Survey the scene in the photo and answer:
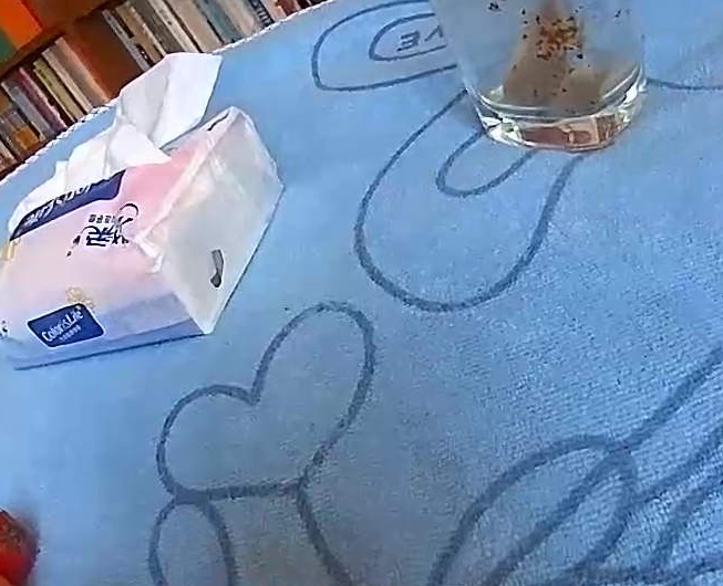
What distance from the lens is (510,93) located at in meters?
0.233

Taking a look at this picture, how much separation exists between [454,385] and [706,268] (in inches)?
2.97

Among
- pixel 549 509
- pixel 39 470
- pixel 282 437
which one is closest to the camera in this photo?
pixel 549 509

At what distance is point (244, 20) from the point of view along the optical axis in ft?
4.129

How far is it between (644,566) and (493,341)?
0.074m

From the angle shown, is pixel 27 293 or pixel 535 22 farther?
pixel 27 293

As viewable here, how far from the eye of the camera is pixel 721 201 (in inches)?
7.07

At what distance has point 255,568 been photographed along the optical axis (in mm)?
158

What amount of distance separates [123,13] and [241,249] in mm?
1307

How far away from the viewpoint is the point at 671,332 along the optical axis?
156 mm

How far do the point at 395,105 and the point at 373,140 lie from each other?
1.09 inches

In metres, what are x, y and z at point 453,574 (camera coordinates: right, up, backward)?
(0.020, -0.059, -0.136)

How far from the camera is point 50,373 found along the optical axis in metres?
0.272

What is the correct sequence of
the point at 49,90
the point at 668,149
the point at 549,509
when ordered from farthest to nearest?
the point at 49,90, the point at 668,149, the point at 549,509

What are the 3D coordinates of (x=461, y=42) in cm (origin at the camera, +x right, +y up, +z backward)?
(3.5, 8.9, -22.7)

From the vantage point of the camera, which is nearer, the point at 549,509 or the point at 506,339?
the point at 549,509

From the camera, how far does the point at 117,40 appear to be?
4.525 ft

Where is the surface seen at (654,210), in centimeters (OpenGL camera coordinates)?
(8.6, 2.7, -18.8)

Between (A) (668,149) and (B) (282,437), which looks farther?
(A) (668,149)

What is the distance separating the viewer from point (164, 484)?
19.2 centimetres

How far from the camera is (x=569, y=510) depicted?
5.35 inches

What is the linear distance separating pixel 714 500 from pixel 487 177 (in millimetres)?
137

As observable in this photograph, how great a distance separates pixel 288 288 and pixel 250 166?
6.5cm
